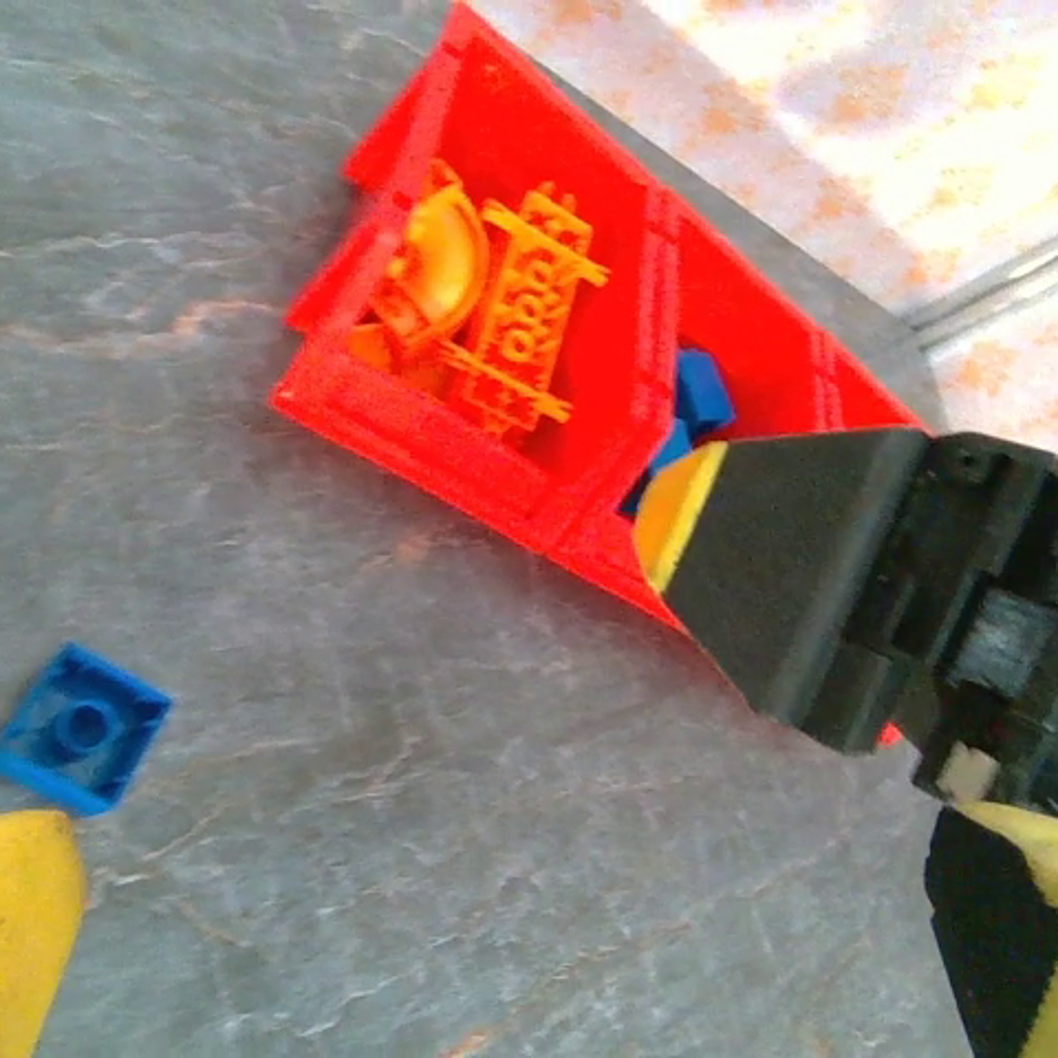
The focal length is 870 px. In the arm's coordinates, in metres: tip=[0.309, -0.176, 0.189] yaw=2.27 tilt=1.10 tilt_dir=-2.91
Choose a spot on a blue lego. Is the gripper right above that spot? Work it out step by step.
Blue lego: at (84, 726)
Where the gripper would land: (38, 921)
Error right in the image: about -0.002 m
Error up in the image: about 0.045 m
Image right, in the arm's axes = (cos(yaw), sin(yaw)) = (cos(2.27), sin(2.27)) = (-0.644, 0.765)
Image up, in the arm's axes = (-sin(yaw), cos(yaw)) = (-0.765, -0.644)
Move = error right * image right + error up * image up = -0.002 * (-0.644, 0.765) + 0.045 * (-0.765, -0.644) = (-0.033, -0.031) m
Goal = tip + move = (0.309, -0.176) + (-0.033, -0.031) = (0.276, -0.207) m
Distance to move = sqrt((-0.033)^2 + (-0.031)^2) = 0.045 m
Lined up (within 0.02 m)? 0.045 >= 0.02, so no
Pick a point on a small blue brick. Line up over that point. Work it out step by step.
Small blue brick: at (702, 395)
Where the gripper would land: (38, 921)
Error right in the image: about 0.250 m
Error up in the image: about 0.249 m
Image right, in the arm's axes = (cos(yaw), sin(yaw)) = (cos(2.27), sin(2.27)) = (-0.644, 0.765)
Image up, in the arm's axes = (-sin(yaw), cos(yaw)) = (-0.765, -0.644)
Move = error right * image right + error up * image up = 0.250 * (-0.644, 0.765) + 0.249 * (-0.765, -0.644) = (-0.351, 0.031) m
Goal = tip + move = (0.309, -0.176) + (-0.351, 0.031) = (-0.042, -0.145) m
Distance to move = sqrt((-0.351)^2 + 0.031^2) = 0.352 m
Lined up before moving (within 0.02 m)? 0.352 >= 0.02, so no
